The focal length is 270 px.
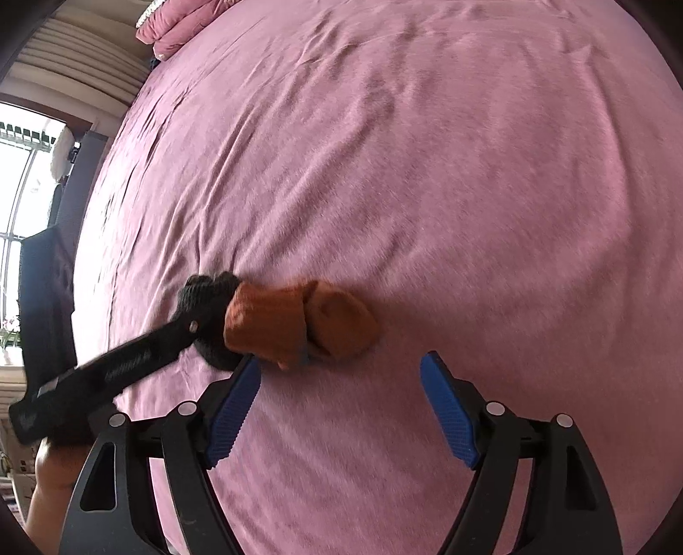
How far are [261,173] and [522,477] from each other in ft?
0.916

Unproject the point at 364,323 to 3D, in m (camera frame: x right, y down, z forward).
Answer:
(0.012, 0.024, 0.137)

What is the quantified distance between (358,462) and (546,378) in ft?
0.386

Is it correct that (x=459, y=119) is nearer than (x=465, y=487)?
No

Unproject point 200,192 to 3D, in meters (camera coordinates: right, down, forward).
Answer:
(-0.145, -0.089, 0.236)

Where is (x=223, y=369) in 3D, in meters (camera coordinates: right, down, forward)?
(-0.080, 0.062, 0.159)

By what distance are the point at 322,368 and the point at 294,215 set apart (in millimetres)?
101

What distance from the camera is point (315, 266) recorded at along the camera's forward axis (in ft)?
0.531

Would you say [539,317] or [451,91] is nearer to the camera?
[539,317]

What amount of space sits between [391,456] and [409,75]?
254mm

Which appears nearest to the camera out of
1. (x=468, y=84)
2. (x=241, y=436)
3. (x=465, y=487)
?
(x=465, y=487)

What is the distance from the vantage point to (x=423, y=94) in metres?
0.142

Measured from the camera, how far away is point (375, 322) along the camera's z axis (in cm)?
13.9

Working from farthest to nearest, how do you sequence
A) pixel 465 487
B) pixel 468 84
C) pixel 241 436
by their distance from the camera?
pixel 241 436 → pixel 468 84 → pixel 465 487

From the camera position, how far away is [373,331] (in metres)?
0.138

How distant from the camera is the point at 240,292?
0.125 metres

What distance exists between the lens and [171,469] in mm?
44

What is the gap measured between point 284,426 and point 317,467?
0.123 feet

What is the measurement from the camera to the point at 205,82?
12.50 inches

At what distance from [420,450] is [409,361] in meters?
0.053

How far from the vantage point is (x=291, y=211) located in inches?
6.88

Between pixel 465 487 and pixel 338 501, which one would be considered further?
pixel 338 501

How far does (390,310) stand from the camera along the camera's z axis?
0.454 ft
